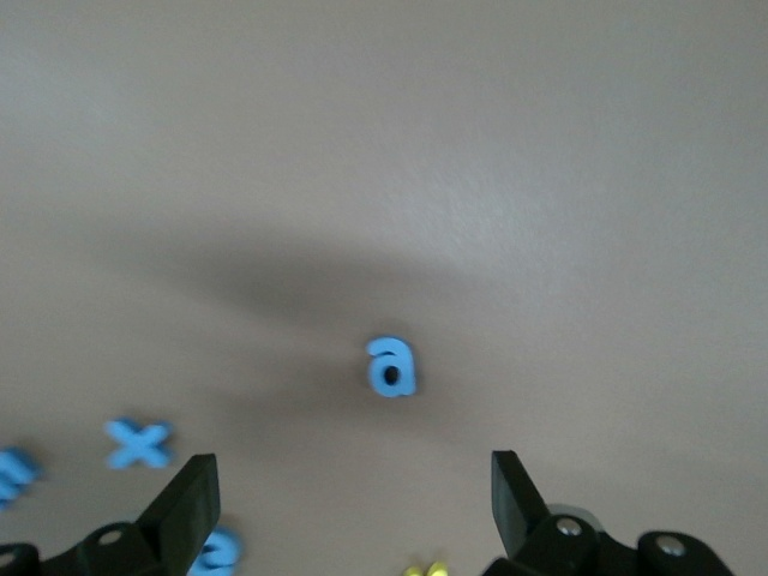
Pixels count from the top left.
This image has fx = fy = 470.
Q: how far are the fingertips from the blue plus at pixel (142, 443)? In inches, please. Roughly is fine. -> about 7 inches
